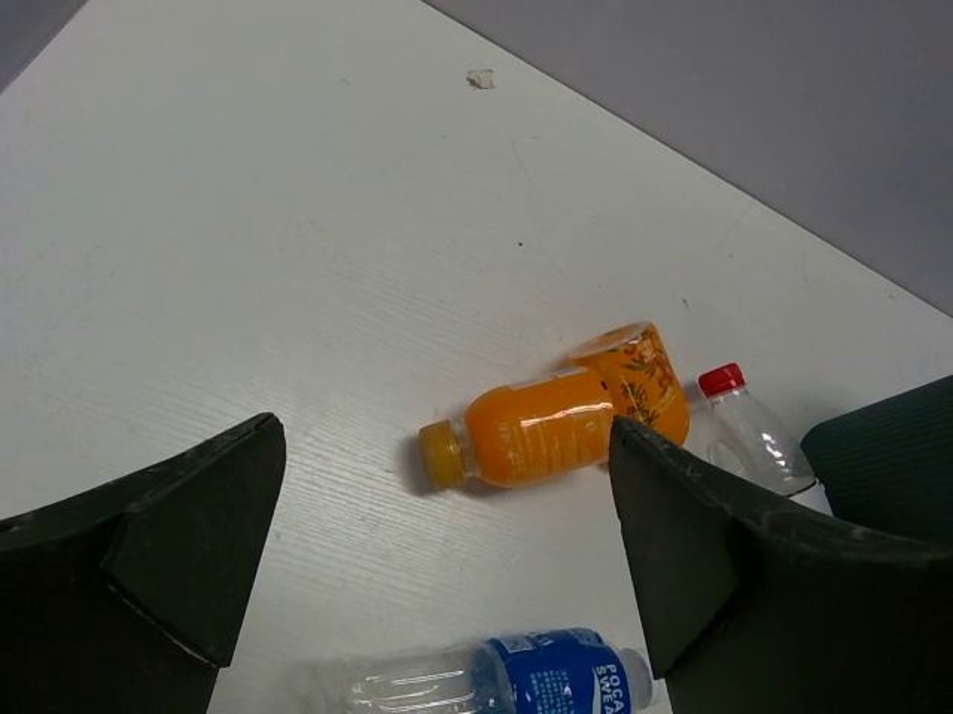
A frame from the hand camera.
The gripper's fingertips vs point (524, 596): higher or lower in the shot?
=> Higher.
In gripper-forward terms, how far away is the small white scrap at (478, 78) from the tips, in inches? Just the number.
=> 17.2
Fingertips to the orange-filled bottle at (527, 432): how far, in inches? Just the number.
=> 7.9
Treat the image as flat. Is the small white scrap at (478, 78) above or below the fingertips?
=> Above.
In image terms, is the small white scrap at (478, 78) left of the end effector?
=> Nope.
